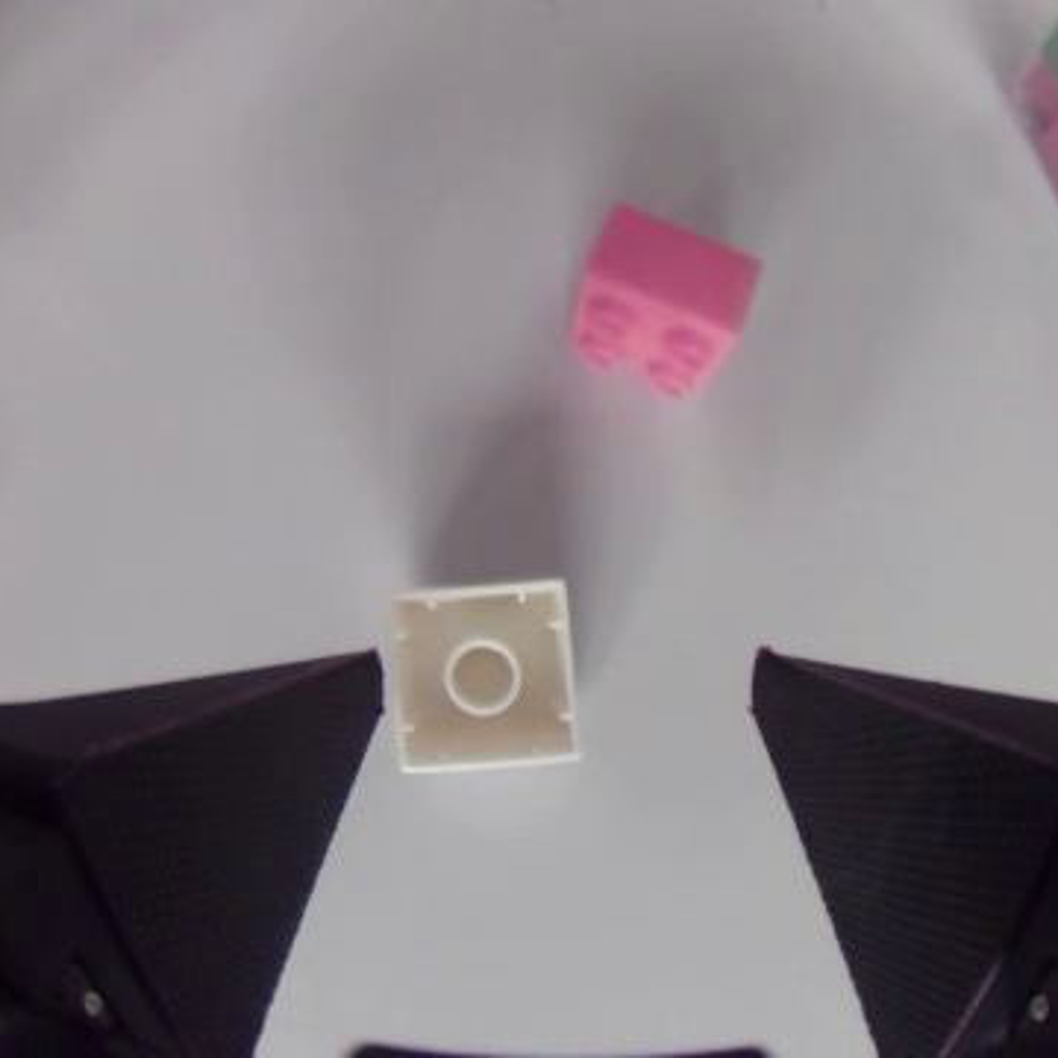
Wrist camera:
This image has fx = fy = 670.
the brick at pixel x=665, y=295 width estimate ... 31 mm
